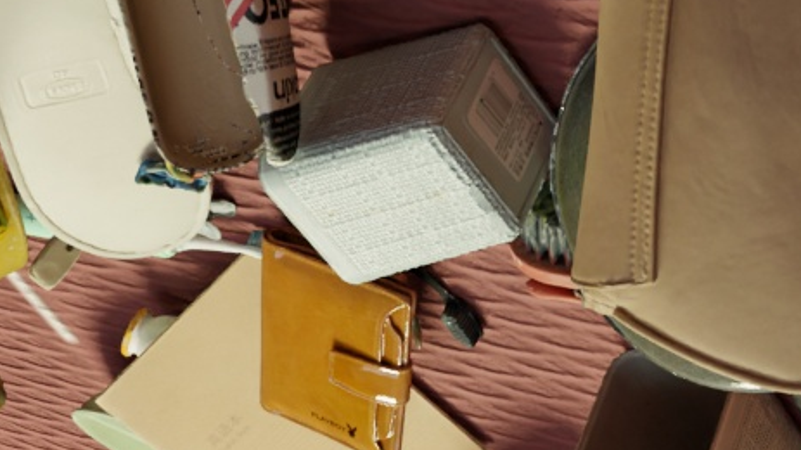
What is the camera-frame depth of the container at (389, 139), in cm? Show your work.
Edge pixels: (266, 193), (552, 116)
Physical size across the view: about 14.5 cm
Apparent size = sqrt((552 - 266)^2 + (193 - 116)^2) = 296 px
Focal length: about 1590 px
Distance = focal length * physical size / apparent size = 1590 * 14.5 / 296 = 77.9 cm
